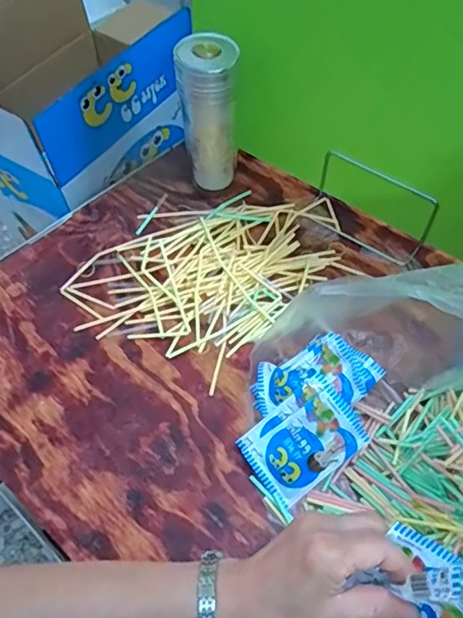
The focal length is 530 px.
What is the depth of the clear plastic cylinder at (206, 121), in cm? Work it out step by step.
Opposite edges: (206, 32), (206, 190)
Real size ≈ 18.7 cm
Size in the image = 190 − 32 = 158 px
Distance from the camera = focal length × real size ÷ size in the image = 530 × 18.7 ÷ 158 = 62.7 cm
